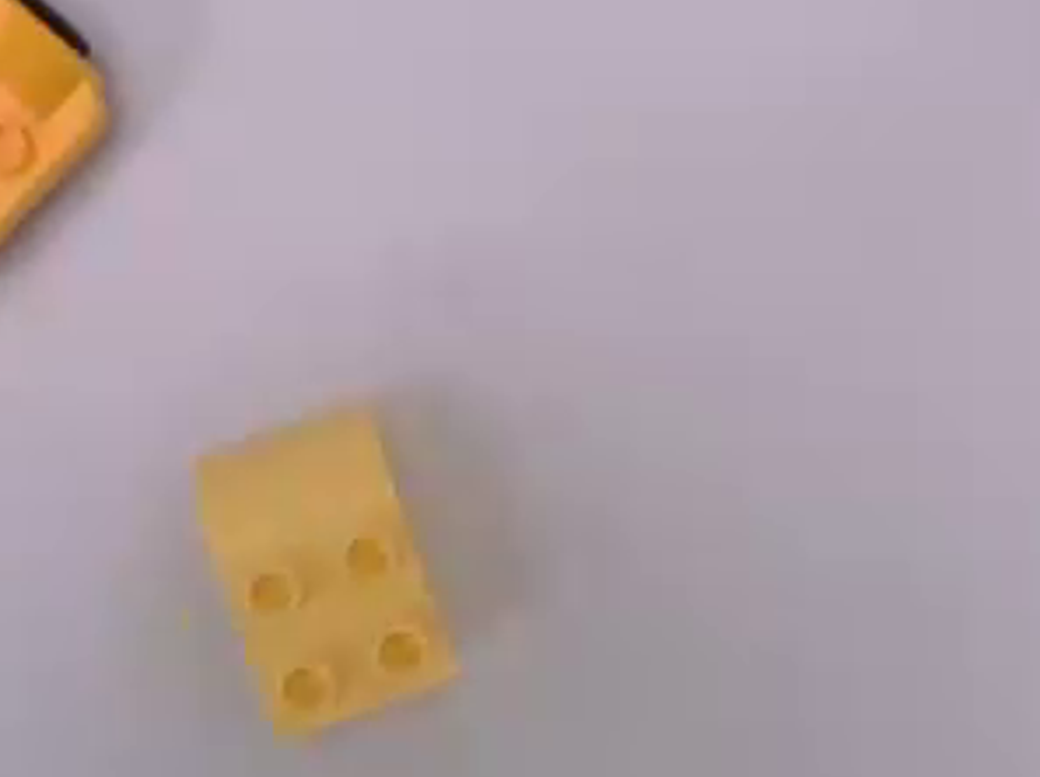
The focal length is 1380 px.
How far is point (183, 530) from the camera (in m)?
0.241
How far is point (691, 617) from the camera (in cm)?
25.0
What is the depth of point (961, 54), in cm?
26.5
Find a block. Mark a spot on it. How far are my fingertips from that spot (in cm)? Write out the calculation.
Where the fingertips would meet: pixel (539, 736), depth ≈ 9.5 cm
Block: pixel (302, 516), depth ≈ 22.2 cm
Forward = object depth - fingertip depth = 22.2 - 9.5 = 12.7 cm
Right of the fingertips ≈ -3.7 cm
Down from the fingertips ≈ 1.1 cm
Straight-line distance = sqrt(forward^2 + right^2 + down^2) = sqrt(12.7^2 + (-3.7)^2 + 1.1^2) = 13.3 cm
